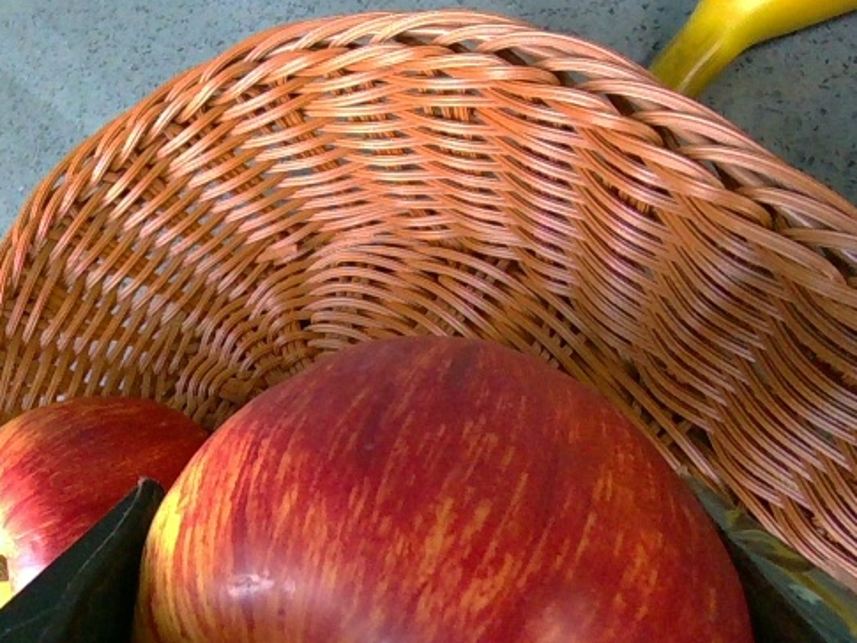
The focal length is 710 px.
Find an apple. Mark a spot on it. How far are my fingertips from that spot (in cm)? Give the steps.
Where the fingertips would meet: at (410, 505), depth ≈ 10.2 cm
Apple: at (426, 562), depth ≈ 6.4 cm
Forward = object depth - fingertip depth = 6.4 - 10.2 = -3.8 cm
Right of the fingertips ≈ -0.2 cm
Down from the fingertips ≈ -0.3 cm
Total distance = √(forward² + right² + down²) = √((-3.8)² + (-0.2)² + (-0.3)²) = 3.8 cm
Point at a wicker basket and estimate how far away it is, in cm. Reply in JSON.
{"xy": [347, 179], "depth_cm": 21.3}
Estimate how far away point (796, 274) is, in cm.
12.2
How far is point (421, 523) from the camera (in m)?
0.066
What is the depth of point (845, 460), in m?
0.139
